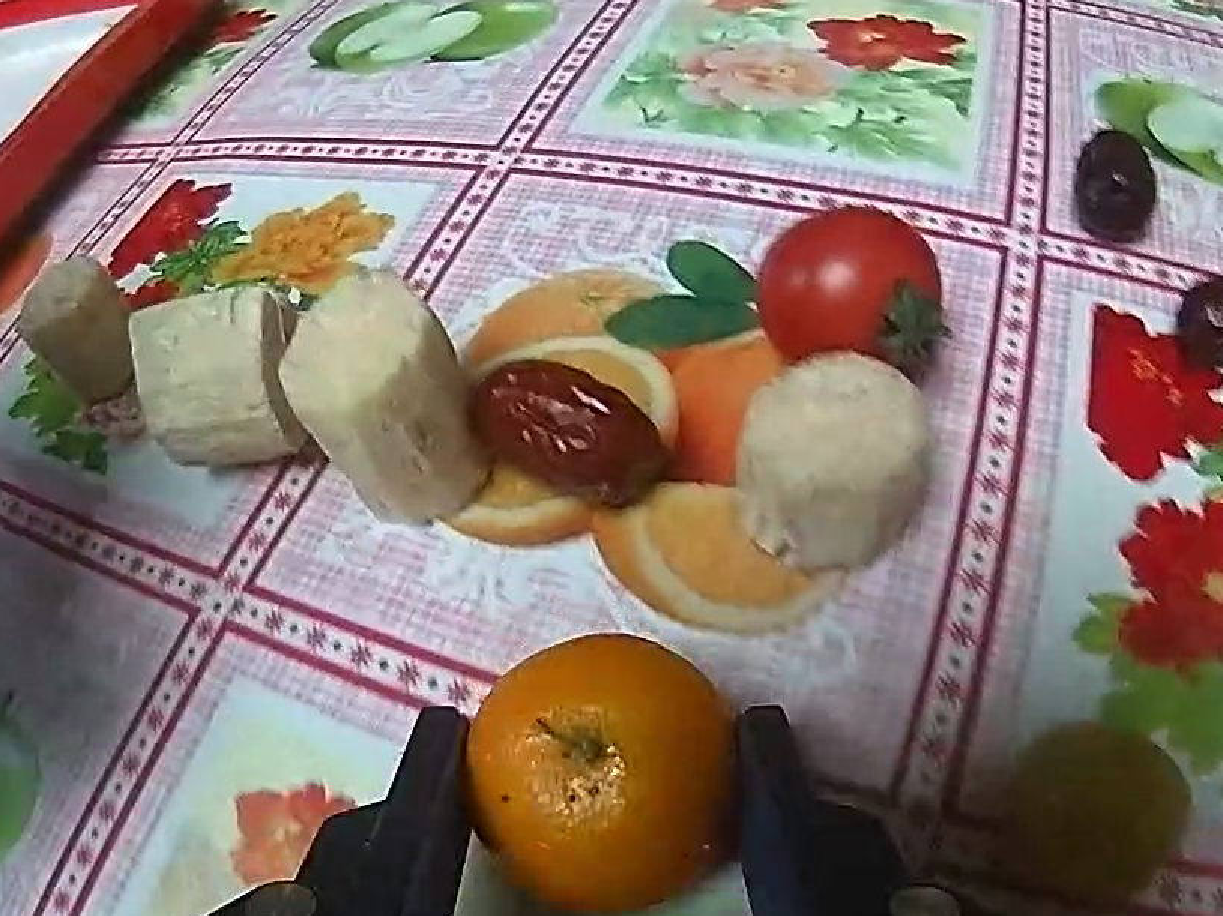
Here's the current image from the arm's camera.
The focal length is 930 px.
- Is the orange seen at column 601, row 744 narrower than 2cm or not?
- Nope
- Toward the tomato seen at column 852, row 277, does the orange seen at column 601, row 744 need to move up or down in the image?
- Up
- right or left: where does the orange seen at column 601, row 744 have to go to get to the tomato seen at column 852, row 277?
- Right
